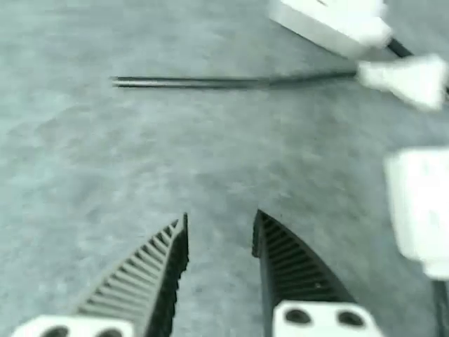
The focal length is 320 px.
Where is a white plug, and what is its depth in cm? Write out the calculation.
Location: (348, 27)
Endpoints: (289, 29), (389, 29)
Size in pixels = 389 - 289 = 100 px
Real size ≈ 3.8 cm
Depth = focal length · real size / size in pixels = 320 · 3.8 / 100 = 12.2 cm
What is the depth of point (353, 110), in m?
0.134
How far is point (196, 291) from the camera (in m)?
0.133
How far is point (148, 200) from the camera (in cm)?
13.3
